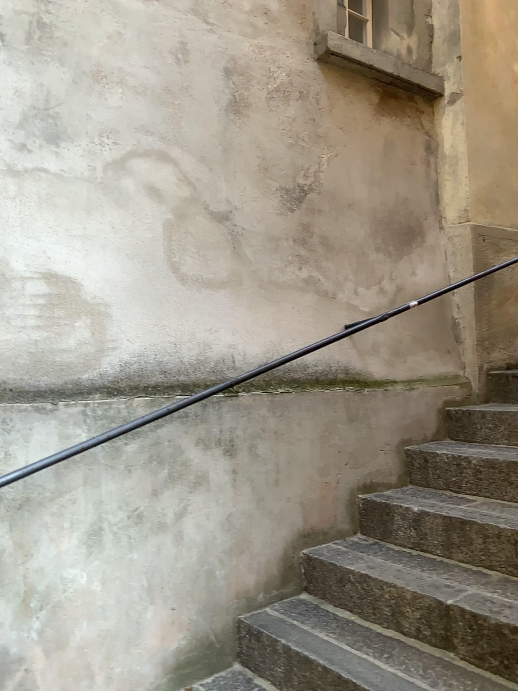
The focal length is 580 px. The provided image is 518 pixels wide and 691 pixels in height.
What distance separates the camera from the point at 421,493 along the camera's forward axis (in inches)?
91.2

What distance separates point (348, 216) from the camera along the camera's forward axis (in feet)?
8.92

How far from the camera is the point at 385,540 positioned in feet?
7.36

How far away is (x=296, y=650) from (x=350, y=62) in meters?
2.56

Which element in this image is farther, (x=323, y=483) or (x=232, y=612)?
(x=323, y=483)

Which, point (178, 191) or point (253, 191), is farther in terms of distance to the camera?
point (253, 191)

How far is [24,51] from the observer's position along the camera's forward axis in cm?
195

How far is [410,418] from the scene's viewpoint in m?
2.64

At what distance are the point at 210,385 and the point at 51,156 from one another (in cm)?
96

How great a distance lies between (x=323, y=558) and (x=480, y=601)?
0.60m

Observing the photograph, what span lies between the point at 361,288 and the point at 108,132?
128 centimetres

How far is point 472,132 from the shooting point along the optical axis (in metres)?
3.09

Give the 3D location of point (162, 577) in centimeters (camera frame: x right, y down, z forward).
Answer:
(-32, 76, 188)

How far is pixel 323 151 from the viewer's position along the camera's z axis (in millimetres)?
2697

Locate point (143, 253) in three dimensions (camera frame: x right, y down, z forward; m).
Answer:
(-0.43, -0.33, 2.10)

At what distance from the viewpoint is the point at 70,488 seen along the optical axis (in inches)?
69.3

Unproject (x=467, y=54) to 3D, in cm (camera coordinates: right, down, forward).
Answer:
(115, -161, 321)

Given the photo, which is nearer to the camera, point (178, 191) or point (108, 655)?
point (108, 655)

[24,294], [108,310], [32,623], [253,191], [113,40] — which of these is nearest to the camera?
[32,623]

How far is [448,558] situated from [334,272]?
1.26 meters

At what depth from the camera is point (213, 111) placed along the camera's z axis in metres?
2.37

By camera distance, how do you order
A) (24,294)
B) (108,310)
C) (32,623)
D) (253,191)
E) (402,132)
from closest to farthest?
1. (32,623)
2. (24,294)
3. (108,310)
4. (253,191)
5. (402,132)

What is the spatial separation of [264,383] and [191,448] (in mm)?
391
